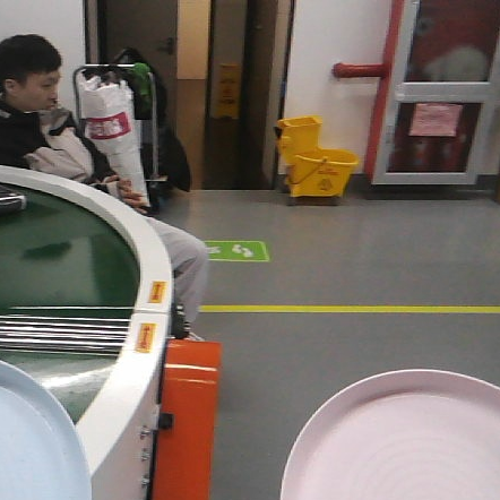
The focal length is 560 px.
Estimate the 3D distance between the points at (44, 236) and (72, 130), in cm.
72.7
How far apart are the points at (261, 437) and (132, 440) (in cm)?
122.6
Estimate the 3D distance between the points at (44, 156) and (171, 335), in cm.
112.8
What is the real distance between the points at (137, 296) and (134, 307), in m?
0.04
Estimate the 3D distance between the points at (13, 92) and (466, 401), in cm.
179.2
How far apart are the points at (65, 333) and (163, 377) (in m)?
0.26
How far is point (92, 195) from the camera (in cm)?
150.1
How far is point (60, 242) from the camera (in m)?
1.29
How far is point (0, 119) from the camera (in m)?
1.88
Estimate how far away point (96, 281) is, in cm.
111.8
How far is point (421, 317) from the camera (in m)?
2.50
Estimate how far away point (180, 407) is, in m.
0.83
